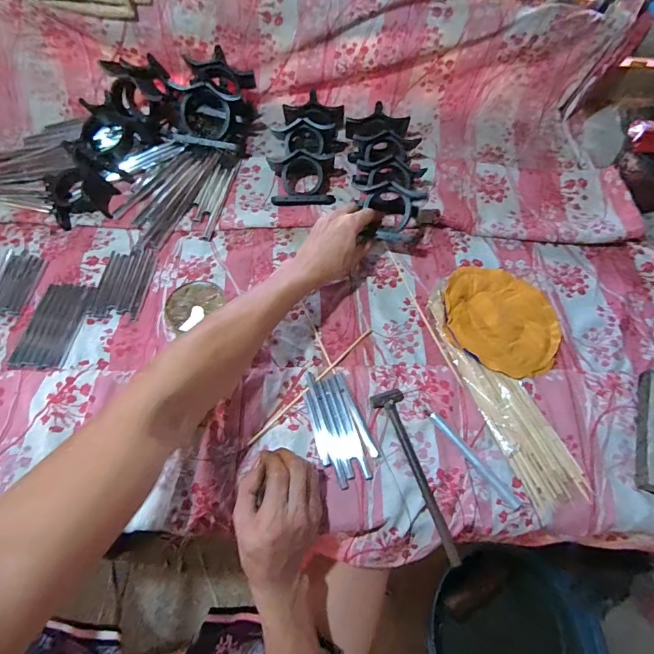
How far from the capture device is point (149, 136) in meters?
0.717

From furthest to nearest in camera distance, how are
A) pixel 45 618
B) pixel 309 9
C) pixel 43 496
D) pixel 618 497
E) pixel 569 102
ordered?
pixel 569 102, pixel 309 9, pixel 618 497, pixel 43 496, pixel 45 618

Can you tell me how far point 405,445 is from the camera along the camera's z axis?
1.521ft

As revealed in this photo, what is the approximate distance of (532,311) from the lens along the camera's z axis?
1.816ft

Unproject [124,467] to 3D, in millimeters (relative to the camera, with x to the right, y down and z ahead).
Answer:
(-139, 97, 270)

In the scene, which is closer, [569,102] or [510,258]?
[510,258]

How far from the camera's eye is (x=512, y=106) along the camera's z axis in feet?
2.448

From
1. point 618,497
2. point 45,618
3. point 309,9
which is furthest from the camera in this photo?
point 309,9

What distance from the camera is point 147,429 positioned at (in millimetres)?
298

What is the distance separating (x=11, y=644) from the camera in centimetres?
19.6

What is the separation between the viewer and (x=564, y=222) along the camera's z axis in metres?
0.635

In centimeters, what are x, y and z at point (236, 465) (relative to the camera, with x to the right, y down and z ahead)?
(-10.3, 15.7, 44.9)

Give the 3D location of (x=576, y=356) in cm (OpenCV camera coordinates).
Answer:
(33.7, 3.9, 53.4)

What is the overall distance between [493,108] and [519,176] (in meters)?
0.165

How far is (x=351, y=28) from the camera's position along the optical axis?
0.671 metres

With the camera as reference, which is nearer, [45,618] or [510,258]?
[45,618]

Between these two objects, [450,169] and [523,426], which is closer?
[523,426]

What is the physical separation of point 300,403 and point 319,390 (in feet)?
0.096

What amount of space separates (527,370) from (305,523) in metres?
0.335

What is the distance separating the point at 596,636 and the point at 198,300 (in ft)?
3.259

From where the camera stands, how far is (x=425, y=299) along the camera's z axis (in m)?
0.569

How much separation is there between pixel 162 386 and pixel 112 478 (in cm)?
8.0

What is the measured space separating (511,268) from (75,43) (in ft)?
2.707
